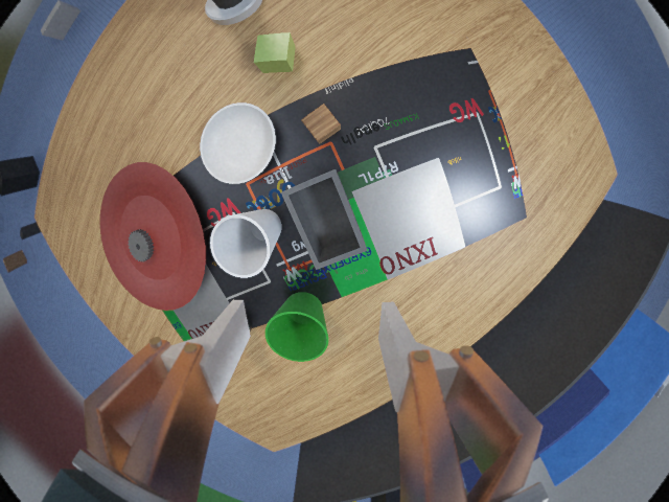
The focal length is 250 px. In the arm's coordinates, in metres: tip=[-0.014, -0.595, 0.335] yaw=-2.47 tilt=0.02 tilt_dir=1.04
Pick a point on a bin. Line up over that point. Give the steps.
Bin: at (325, 220)
Spot straight below the gripper: (331, 217)
Offset right in the picture ≈ -0.007 m
Offset up in the picture ≈ -0.004 m
Picture right, in the arm's axes = (cos(yaw), sin(yaw)) = (cos(-2.47), sin(-2.47)) = (-0.783, -0.622)
Picture up, in the arm's axes = (-sin(yaw), cos(yaw)) = (0.622, -0.783)
Move = offset right × picture right + offset up × picture up = -0.007 × (-0.783, -0.622) + (-0.004) × (0.622, -0.783) = (0.003, 0.007) m
New position = tip + move = (-0.014, -0.595) + (0.003, 0.007) = (-0.011, -0.588) m
Length of the move = √(0.003² + 0.007²) = 0.008 m
Lined up to begin with (within 0.02 m)? 0.008 < 0.02, so yes
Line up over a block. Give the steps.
Block: at (321, 123)
Spot straight below the gripper: (331, 217)
Offset right in the picture ≈ -0.011 m
Offset up in the picture ≈ 0.118 m
Picture right, in the arm's axes = (cos(yaw), sin(yaw)) = (cos(-2.47), sin(-2.47)) = (-0.783, -0.622)
Picture up, in the arm's axes = (-sin(yaw), cos(yaw)) = (0.622, -0.783)
Move = offset right × picture right + offset up × picture up = -0.011 × (-0.783, -0.622) + 0.118 × (0.622, -0.783) = (0.082, -0.086) m
New position = tip + move = (-0.014, -0.595) + (0.082, -0.086) = (0.068, -0.681) m
Length of the move = √(0.082² + (-0.086)²) = 0.119 m
Lined up to begin with (within 0.02 m)? 0.119 ≥ 0.02, so no
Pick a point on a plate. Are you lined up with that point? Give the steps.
Plate: at (167, 229)
Spot straight below the gripper: (331, 217)
Offset right in the picture ≈ -0.265 m
Offset up in the picture ≈ -0.015 m
Picture right, in the arm's axes = (cos(yaw), sin(yaw)) = (cos(-2.47), sin(-2.47)) = (-0.783, -0.622)
Picture up, in the arm's axes = (-sin(yaw), cos(yaw)) = (0.622, -0.783)
Move = offset right × picture right + offset up × picture up = -0.265 × (-0.783, -0.622) + (-0.015) × (0.622, -0.783) = (0.198, 0.177) m
New position = tip + move = (-0.014, -0.595) + (0.198, 0.177) = (0.184, -0.418) m
Length of the move = √(0.198² + 0.177²) = 0.266 m
Lined up (within 0.02 m)? 0.266 ≥ 0.02, so no
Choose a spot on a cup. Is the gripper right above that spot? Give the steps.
Cup: at (245, 242)
Spot straight below the gripper: (331, 217)
Offset right in the picture ≈ -0.112 m
Offset up in the picture ≈ -0.027 m
Picture right, in the arm's axes = (cos(yaw), sin(yaw)) = (cos(-2.47), sin(-2.47)) = (-0.783, -0.622)
Picture up, in the arm's axes = (-sin(yaw), cos(yaw)) = (0.622, -0.783)
Move = offset right × picture right + offset up × picture up = -0.112 × (-0.783, -0.622) + (-0.027) × (0.622, -0.783) = (0.071, 0.091) m
New position = tip + move = (-0.014, -0.595) + (0.071, 0.091) = (0.057, -0.504) m
Length of the move = √(0.071² + 0.091²) = 0.115 m
Lined up (within 0.02 m)? 0.115 ≥ 0.02, so no
